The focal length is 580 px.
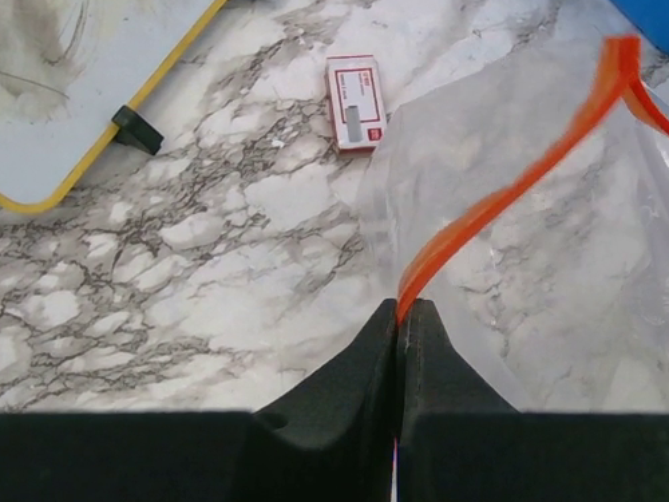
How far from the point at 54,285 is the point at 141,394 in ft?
0.286

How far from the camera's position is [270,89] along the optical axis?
429 mm

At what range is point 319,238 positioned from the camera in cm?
40.0

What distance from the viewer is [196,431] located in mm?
36

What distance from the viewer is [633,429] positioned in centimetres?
3.2

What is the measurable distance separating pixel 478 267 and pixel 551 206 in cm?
7.6

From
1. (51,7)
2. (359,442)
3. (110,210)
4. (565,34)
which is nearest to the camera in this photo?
(359,442)

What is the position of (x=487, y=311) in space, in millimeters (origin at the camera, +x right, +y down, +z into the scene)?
(106, 42, 389)

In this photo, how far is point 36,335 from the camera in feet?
1.248

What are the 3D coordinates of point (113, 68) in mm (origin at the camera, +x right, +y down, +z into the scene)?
(-135, -113, 383)

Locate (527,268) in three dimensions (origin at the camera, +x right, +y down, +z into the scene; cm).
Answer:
(13.8, 1.3, 39.7)

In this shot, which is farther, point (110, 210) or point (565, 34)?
point (565, 34)

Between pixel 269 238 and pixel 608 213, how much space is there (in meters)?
0.249

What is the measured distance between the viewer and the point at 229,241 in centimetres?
39.8

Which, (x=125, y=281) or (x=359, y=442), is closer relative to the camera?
(x=359, y=442)

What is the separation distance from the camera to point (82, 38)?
371 millimetres

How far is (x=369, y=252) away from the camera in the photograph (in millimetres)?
398

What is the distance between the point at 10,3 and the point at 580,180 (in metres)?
0.378

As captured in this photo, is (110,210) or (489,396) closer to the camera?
(489,396)

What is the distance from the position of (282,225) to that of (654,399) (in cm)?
28.4

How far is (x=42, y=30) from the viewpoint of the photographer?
1.176ft

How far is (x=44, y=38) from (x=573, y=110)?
35.8 centimetres

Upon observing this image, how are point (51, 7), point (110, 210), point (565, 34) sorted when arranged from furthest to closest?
point (565, 34) > point (110, 210) > point (51, 7)
